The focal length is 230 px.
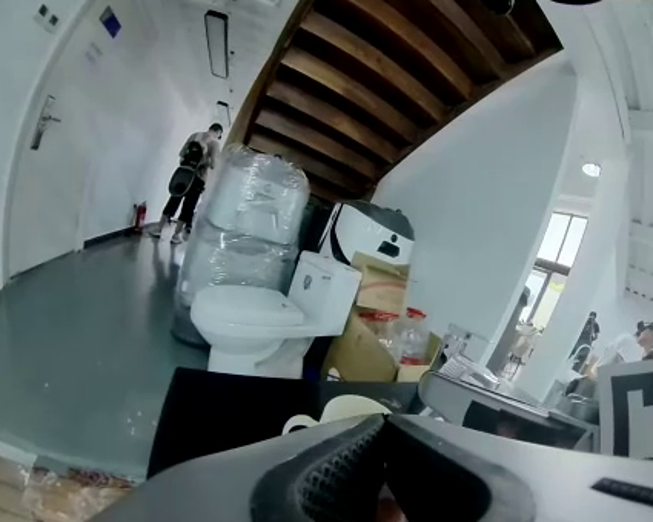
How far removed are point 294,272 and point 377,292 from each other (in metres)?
0.520

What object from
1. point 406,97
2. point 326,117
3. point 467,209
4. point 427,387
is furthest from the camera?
point 326,117

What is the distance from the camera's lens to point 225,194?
1.226 m

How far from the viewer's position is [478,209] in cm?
124.1

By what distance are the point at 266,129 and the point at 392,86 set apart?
1122mm

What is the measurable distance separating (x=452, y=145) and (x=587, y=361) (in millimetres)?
2573

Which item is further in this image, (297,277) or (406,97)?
(406,97)

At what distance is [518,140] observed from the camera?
1088mm

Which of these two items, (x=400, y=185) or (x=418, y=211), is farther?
(x=400, y=185)

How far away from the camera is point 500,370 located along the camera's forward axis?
153.8 cm

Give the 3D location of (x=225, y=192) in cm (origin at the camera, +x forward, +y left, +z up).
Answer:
(122.5, 53.1, 36.0)

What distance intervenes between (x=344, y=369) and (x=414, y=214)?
1280mm

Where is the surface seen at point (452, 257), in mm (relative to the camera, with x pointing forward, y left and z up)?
(1325, -781, 45)

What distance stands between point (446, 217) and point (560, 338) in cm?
131.2

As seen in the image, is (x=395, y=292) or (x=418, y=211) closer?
(x=395, y=292)

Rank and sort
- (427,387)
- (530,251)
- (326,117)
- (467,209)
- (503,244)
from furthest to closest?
(326,117)
(467,209)
(503,244)
(530,251)
(427,387)

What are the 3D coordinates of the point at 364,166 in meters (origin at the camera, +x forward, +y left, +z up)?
(2.313, -0.357, 0.965)

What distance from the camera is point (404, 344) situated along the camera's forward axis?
1.219m

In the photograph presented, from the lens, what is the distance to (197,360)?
118.9 cm

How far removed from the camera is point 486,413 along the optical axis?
107mm

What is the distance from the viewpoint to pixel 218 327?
2.856ft

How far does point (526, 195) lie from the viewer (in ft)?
3.235

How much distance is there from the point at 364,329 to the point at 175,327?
1075mm
